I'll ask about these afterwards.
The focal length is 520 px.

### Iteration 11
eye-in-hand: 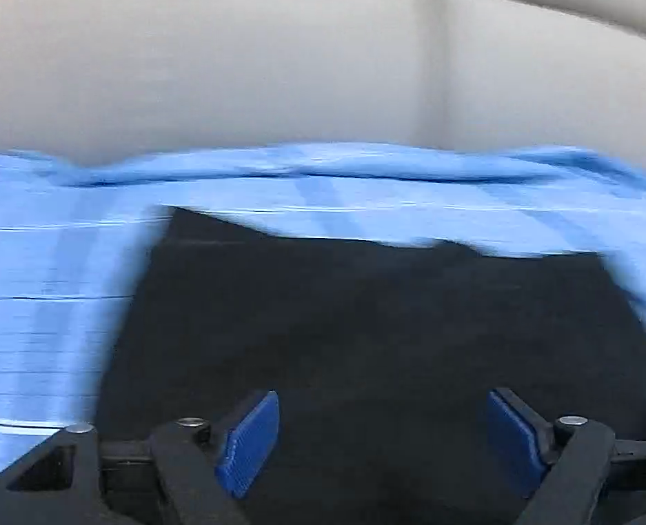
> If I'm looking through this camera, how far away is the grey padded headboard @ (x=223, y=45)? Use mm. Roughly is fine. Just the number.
524
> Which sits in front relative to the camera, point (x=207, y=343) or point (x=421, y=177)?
point (x=207, y=343)
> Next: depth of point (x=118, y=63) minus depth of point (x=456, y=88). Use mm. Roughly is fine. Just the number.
-94

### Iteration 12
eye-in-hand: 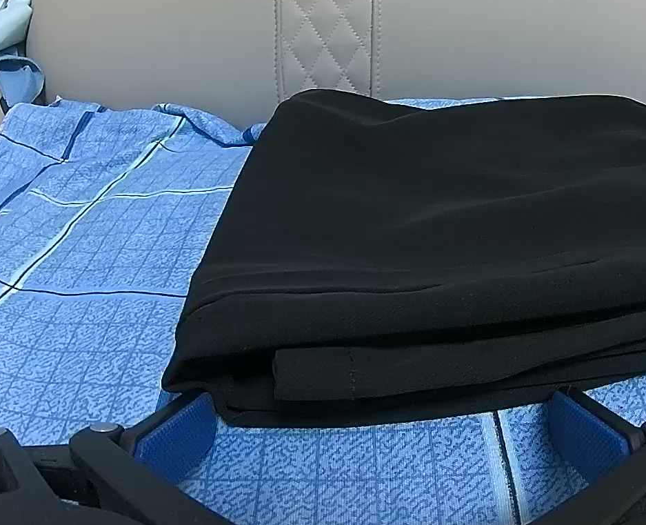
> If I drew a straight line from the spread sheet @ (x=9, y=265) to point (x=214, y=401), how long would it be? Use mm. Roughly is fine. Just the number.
176
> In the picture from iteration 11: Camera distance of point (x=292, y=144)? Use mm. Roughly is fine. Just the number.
564
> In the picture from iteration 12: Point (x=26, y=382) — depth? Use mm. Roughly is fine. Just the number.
176
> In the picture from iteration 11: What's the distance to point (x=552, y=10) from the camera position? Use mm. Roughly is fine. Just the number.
597
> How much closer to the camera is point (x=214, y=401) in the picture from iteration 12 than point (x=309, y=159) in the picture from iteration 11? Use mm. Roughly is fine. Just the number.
380
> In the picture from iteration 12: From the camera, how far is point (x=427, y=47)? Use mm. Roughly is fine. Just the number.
413
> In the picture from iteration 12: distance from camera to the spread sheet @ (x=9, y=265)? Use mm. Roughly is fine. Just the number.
248
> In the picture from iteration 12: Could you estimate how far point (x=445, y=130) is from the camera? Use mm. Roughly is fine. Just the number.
281
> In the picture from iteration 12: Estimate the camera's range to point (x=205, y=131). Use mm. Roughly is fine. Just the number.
444
